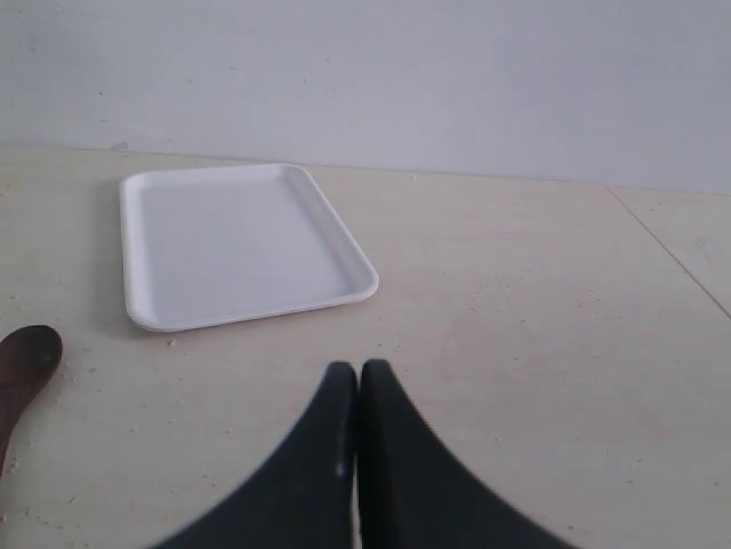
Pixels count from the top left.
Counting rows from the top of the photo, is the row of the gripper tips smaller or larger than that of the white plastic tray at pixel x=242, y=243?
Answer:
The row number is larger for the gripper tips.
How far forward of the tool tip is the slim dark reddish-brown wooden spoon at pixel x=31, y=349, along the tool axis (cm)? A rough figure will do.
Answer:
21 cm ahead.
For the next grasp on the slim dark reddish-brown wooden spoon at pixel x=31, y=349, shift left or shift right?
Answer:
Left, I think.
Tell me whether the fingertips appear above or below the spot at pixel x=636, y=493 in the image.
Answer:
The fingertips appear above the spot at pixel x=636, y=493 in the image.
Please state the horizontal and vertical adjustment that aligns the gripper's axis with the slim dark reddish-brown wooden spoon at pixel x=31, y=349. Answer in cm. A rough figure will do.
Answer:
It's 21 cm left and 11 cm down in the gripper's frame.
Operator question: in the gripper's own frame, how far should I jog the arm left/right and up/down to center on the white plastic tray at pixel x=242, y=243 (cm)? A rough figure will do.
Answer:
The alignment correction needed for the white plastic tray at pixel x=242, y=243 in the gripper's own frame is 11 cm left and 10 cm down.
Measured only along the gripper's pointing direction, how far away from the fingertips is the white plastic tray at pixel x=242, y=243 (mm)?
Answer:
386 mm in the pointing direction.
